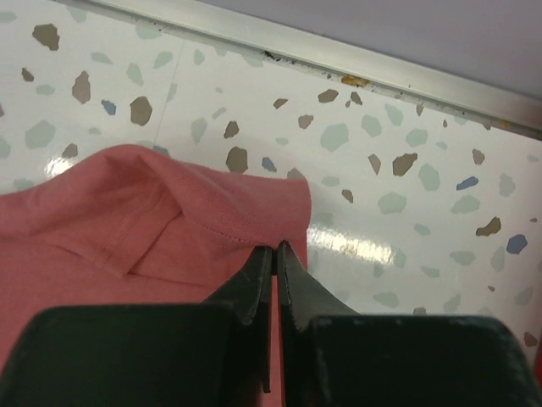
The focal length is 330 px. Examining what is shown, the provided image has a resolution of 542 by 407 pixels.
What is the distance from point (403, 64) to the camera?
22.7 centimetres

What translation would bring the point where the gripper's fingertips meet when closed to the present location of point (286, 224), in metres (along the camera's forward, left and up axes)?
(0.024, -0.006, 0.010)

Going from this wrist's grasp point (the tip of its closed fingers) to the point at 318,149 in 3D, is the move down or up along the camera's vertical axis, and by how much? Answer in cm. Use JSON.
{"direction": "up", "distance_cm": 5.7}

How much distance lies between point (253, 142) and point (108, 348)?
195mm

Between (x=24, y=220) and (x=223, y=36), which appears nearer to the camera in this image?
(x=24, y=220)

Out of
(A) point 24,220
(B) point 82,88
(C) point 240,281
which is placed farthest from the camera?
(B) point 82,88

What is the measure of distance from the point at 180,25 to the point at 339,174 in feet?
0.473

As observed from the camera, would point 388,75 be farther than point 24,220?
Yes

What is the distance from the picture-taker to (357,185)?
0.221m

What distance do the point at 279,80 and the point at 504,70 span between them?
0.497ft

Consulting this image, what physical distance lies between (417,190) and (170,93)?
17.5cm

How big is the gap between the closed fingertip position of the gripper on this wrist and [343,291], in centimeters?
9.0

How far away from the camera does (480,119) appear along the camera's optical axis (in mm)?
231

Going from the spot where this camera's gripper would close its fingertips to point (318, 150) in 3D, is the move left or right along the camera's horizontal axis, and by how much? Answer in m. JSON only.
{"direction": "right", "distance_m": 0.028}

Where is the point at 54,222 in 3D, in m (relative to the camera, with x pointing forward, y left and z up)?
(0.195, 0.132, -0.008)

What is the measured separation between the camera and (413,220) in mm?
222

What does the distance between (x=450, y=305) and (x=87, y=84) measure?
281mm

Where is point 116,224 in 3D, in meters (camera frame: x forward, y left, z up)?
(0.201, 0.098, -0.009)

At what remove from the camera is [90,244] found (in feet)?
0.661

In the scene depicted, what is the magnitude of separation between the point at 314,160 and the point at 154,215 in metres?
0.107

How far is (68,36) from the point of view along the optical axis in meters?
0.214

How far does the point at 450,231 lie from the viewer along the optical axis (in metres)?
0.223

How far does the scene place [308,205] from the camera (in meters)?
0.195

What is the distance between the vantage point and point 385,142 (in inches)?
8.74

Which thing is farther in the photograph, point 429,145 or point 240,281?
point 429,145

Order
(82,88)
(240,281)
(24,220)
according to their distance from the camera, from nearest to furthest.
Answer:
(240,281) < (24,220) < (82,88)

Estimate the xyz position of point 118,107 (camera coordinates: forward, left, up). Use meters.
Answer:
(0.214, 0.104, 0.066)
